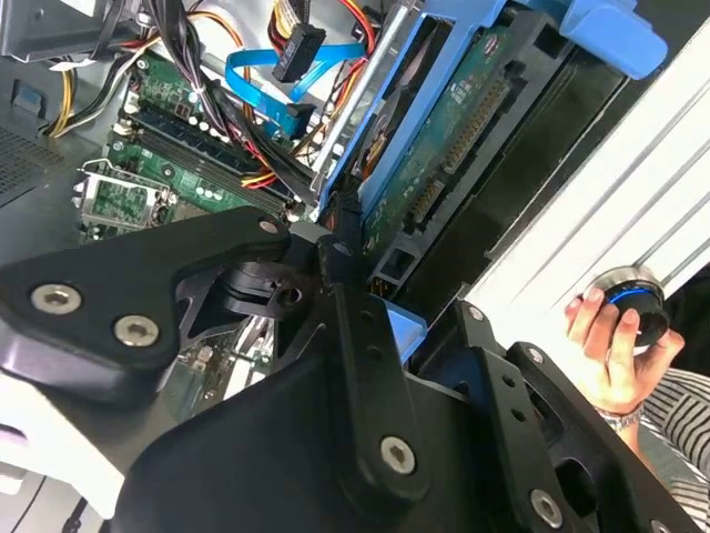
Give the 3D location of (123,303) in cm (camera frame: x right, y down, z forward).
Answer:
(-3.6, 0.6, 6.8)

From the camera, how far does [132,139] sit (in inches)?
13.59

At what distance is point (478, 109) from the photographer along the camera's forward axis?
10.3 centimetres

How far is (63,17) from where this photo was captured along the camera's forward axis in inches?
8.94

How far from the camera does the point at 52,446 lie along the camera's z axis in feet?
0.203

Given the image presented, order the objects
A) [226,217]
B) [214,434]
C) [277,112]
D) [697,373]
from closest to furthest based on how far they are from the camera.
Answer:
[214,434] < [226,217] < [277,112] < [697,373]

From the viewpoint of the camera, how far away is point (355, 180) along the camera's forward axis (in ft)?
0.578

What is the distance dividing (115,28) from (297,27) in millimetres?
180

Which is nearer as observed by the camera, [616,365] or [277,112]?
[277,112]

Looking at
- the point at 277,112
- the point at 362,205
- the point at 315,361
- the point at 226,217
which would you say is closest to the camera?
the point at 315,361

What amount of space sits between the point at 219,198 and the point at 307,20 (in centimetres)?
20.4

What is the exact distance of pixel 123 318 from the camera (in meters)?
0.066

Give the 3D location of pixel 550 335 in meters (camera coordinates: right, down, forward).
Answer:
(0.216, 0.078, 0.479)

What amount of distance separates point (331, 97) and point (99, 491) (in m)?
0.270

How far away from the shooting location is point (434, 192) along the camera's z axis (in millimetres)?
113

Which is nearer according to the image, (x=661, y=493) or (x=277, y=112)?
(x=661, y=493)

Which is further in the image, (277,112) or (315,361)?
(277,112)

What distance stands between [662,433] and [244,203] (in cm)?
73.8

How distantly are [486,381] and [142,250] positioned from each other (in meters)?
0.072

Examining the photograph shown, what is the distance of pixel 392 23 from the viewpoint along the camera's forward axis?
198mm

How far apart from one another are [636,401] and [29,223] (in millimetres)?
566

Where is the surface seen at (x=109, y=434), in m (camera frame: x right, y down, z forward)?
(-0.034, 0.024, 0.061)

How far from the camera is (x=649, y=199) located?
0.395 m
